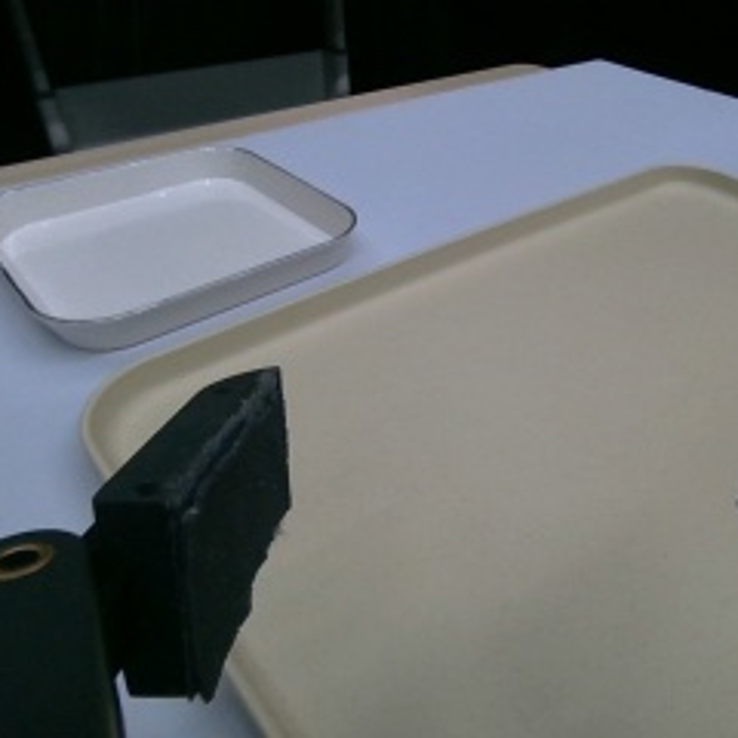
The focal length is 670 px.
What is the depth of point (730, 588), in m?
0.19
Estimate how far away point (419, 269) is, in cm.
31.3
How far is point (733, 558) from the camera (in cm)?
20.1
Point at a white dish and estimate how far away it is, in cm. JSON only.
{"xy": [139, 244], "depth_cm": 33.8}
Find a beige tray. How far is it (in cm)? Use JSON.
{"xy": [524, 582], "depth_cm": 19.1}
